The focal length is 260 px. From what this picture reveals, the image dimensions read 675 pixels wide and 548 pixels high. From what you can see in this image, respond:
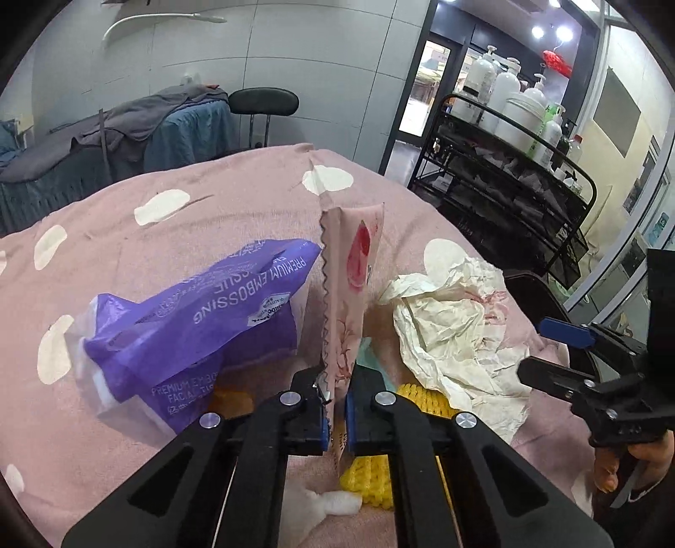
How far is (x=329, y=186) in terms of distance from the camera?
0.273m

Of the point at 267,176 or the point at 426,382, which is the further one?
the point at 267,176

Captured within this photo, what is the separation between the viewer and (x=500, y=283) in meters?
0.204

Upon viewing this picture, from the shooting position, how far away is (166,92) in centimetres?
57.2

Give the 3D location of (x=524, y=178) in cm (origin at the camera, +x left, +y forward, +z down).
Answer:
(-46.2, 48.5, -26.1)

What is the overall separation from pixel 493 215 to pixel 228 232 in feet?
2.268

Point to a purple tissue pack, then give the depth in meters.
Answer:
(198, 320), 0.082 meters

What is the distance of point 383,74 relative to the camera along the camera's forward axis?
2.775 ft

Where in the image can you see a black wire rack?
(506, 177)

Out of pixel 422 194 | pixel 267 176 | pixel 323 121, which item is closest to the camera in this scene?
pixel 267 176

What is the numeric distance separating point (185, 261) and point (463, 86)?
29.66 inches

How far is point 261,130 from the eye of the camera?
1.002 metres

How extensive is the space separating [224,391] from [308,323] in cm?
8.6

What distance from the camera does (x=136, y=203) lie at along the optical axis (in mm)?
228

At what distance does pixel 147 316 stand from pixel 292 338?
104mm

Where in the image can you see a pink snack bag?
[352,278]

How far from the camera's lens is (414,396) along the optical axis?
6.01 inches

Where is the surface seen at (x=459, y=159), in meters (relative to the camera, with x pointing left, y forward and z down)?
(-0.330, 0.595, -0.337)

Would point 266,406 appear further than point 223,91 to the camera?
No

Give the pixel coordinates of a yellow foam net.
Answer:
(371, 476)

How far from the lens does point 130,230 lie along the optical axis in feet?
0.659
